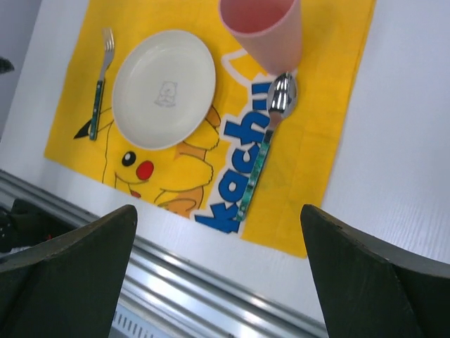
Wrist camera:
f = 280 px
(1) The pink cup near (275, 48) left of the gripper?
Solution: no
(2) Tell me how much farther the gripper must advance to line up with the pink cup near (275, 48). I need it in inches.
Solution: approx. 8.5 inches
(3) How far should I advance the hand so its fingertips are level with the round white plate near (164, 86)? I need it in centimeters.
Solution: approx. 32.9 centimeters
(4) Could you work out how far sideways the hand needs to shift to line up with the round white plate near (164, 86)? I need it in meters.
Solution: 0.097 meters to the left
